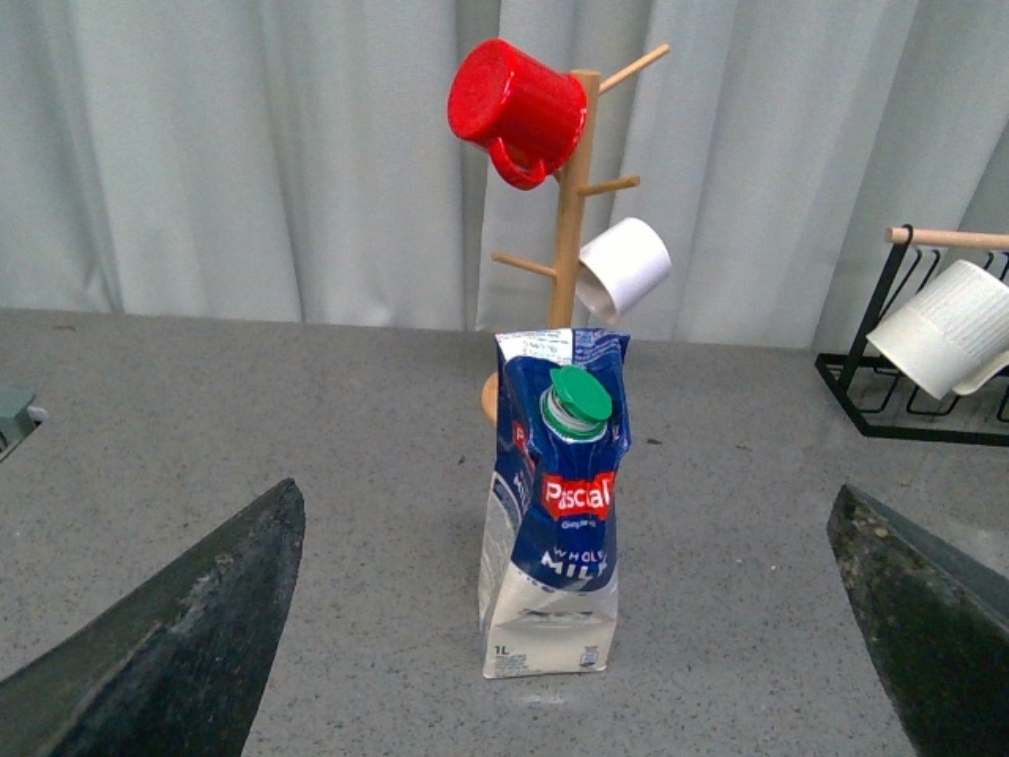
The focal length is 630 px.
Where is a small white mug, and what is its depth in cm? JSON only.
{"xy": [948, 338], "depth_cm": 51.8}
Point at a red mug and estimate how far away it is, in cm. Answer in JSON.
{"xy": [521, 109], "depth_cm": 39.9}
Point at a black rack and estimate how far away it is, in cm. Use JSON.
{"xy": [885, 402], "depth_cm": 62.0}
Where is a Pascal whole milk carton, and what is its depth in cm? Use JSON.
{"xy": [547, 560], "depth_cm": 28.7}
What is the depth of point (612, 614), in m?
0.340
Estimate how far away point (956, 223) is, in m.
0.632
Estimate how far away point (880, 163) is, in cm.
63.1
